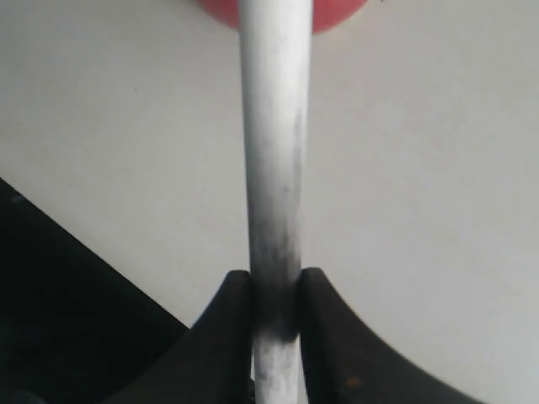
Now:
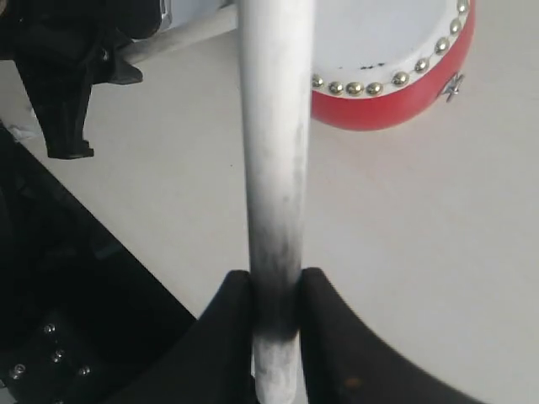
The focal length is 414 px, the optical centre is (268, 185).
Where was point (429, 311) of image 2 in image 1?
[367, 242]
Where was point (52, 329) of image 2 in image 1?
out of view
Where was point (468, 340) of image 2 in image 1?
[407, 269]
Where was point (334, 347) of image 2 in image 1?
on the gripper
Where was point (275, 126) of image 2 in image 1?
moved
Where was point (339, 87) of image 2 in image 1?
out of view
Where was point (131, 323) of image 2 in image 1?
[39, 278]
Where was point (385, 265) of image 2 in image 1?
[319, 196]
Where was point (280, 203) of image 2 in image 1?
moved
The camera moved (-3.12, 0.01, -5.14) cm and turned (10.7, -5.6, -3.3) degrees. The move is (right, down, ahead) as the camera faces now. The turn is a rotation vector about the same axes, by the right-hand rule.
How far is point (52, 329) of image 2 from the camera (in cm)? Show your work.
In image 1: out of view, so can't triangulate
Depth by eye: about 36.8 cm
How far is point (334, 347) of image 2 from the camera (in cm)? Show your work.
In image 1: it moves with the camera, so can't triangulate
Depth by eye: about 7.7 cm
